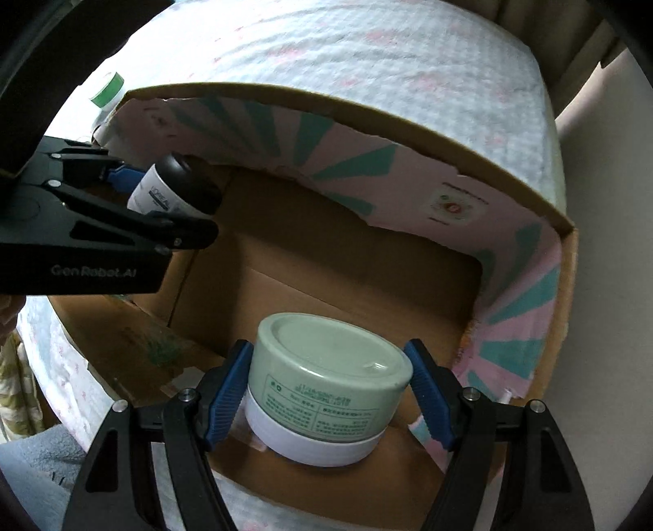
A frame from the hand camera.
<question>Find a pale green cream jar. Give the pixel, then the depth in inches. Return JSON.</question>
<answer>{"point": [327, 371], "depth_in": 3.0}</answer>
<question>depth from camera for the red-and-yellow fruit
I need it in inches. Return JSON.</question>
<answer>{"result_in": null}</answer>
